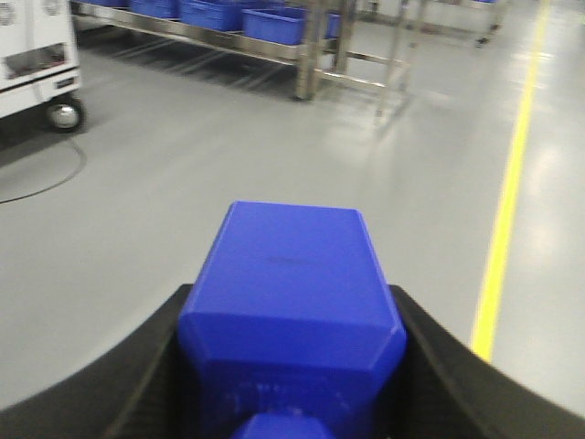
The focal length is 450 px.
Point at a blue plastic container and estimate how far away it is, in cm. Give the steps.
Location: (291, 329)
Endpoints: (179, 318), (400, 322)
Apparent size = sqrt((400 - 179)^2 + (322 - 318)^2) = 221 px
Real size: about 4.5 cm
Distance = focal length * real size / apparent size = 450 * 4.5 / 221 = 9.2 cm
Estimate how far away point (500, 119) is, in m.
2.973
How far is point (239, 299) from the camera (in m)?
0.097
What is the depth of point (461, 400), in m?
0.072
